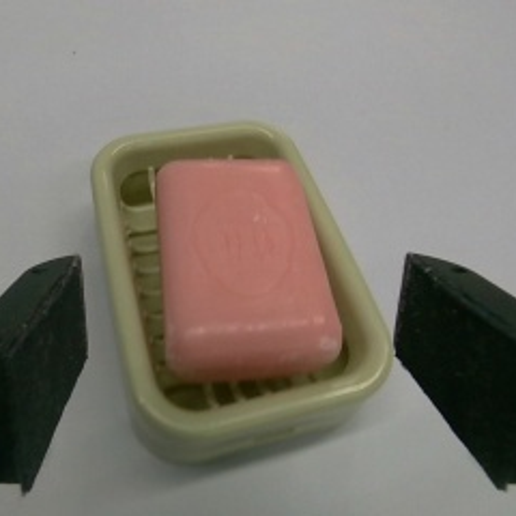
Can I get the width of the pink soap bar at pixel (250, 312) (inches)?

2.0in

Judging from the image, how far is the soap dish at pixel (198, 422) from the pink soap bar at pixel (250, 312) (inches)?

1.4in

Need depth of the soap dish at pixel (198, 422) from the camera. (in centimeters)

13.3cm

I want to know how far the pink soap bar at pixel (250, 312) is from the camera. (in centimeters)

13.7cm

